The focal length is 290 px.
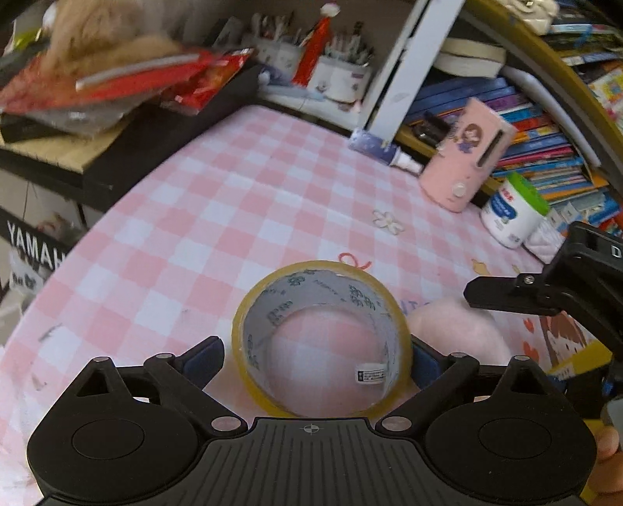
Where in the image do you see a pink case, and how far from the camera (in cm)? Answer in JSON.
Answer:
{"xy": [465, 156], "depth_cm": 33.5}

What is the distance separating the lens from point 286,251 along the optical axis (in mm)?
236

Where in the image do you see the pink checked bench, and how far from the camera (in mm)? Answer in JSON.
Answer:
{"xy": [218, 218], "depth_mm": 235}

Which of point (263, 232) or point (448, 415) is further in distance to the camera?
point (263, 232)

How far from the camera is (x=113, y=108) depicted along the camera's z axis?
19.1 cm

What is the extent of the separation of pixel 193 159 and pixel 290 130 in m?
0.165

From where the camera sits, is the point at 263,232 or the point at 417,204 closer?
the point at 263,232

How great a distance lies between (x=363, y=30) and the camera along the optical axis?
1.555 feet

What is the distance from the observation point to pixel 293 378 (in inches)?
6.78

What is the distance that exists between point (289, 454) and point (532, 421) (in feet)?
0.194

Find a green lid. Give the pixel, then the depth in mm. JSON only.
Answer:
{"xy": [527, 192], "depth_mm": 343}

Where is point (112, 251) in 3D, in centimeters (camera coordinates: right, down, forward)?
(-15.0, -1.3, 18.0)

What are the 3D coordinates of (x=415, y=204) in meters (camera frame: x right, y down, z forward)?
(0.137, -0.087, 0.367)

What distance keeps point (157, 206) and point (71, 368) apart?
5.93 inches

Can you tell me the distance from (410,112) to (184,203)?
42.7 centimetres

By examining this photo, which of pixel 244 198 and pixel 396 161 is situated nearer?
pixel 244 198

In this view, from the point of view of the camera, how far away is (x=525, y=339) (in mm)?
277

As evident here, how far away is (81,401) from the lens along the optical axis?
0.179ft

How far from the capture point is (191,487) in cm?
3.9

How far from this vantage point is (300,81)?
1.233 feet
